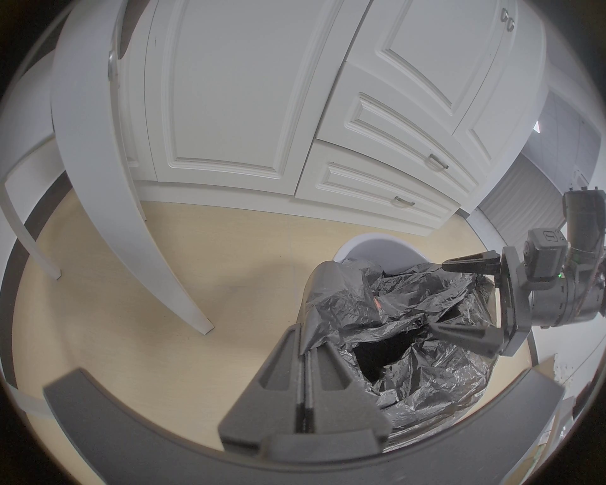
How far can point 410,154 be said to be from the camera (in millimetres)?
380

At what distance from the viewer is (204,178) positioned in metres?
0.380

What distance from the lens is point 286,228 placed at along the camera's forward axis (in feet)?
1.663

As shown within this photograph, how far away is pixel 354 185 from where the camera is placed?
468 millimetres

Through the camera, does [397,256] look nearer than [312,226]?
Yes

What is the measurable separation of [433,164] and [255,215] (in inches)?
23.55

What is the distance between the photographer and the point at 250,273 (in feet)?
1.238

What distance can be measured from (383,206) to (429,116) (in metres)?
0.329

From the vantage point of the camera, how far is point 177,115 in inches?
9.49

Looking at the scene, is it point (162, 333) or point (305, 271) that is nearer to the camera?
point (162, 333)

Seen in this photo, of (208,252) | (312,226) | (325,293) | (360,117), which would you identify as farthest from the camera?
(312,226)

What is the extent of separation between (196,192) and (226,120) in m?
0.230

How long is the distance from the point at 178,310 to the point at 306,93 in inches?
16.80

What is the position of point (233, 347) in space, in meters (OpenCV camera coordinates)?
(-0.131, 0.200, 0.266)

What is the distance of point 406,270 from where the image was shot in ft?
0.750

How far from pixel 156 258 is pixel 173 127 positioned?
0.366m

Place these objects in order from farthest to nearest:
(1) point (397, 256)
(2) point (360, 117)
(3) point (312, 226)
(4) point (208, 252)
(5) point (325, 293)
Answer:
1. (3) point (312, 226)
2. (4) point (208, 252)
3. (2) point (360, 117)
4. (1) point (397, 256)
5. (5) point (325, 293)

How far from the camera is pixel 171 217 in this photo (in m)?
0.396

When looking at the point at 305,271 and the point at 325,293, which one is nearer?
the point at 325,293

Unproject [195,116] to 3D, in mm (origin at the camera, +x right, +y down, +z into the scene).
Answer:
(-230, -271, 257)

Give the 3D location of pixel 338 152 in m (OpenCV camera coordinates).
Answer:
(0.092, -0.230, 0.377)

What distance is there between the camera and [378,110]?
0.948 ft

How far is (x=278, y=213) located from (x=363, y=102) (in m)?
0.393
